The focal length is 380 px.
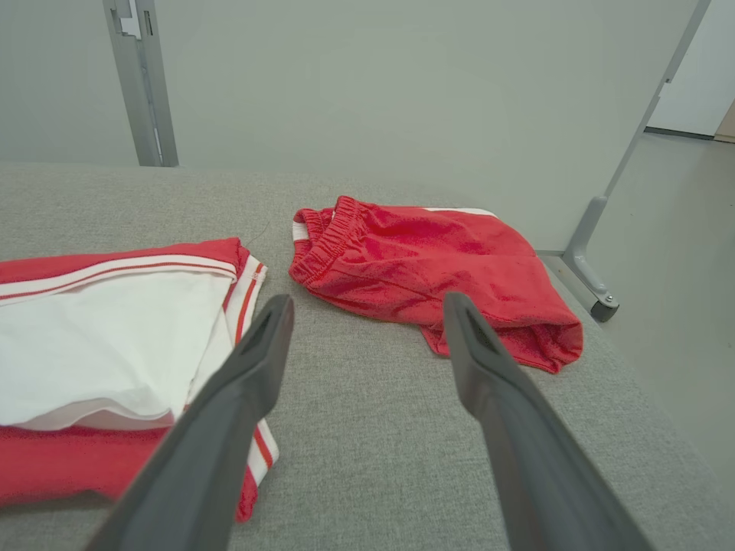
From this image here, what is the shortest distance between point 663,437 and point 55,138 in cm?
91.0

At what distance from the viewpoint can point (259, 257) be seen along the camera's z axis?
29.5cm

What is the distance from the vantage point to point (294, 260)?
28.5 centimetres

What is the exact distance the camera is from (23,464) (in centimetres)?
15.2

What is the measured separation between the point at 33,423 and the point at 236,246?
0.152 m

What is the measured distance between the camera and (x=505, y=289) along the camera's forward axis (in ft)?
0.878

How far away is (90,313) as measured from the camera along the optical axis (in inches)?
7.76

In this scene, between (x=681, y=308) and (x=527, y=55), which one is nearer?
(x=527, y=55)

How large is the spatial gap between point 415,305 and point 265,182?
0.776 ft

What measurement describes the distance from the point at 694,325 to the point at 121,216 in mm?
1584

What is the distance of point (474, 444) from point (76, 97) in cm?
77.9

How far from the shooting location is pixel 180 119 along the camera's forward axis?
661 mm

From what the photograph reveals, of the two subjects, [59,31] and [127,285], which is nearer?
[127,285]

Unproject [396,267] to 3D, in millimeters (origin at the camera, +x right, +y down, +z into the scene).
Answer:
(19, -5, 254)

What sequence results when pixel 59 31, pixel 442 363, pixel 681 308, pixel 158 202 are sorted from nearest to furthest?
pixel 442 363 → pixel 158 202 → pixel 59 31 → pixel 681 308

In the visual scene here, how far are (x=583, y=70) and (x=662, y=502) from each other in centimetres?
79.0

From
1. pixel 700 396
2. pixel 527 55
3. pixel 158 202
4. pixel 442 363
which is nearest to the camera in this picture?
pixel 442 363

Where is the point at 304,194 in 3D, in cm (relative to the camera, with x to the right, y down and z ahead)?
(-6.8, -8.6, 39.9)

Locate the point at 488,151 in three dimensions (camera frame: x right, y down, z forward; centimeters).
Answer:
(25.7, -26.4, 81.0)

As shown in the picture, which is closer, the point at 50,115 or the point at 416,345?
the point at 416,345

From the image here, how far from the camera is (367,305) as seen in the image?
0.257 metres

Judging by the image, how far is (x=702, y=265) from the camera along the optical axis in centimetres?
152.9

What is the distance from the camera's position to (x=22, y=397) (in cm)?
15.9
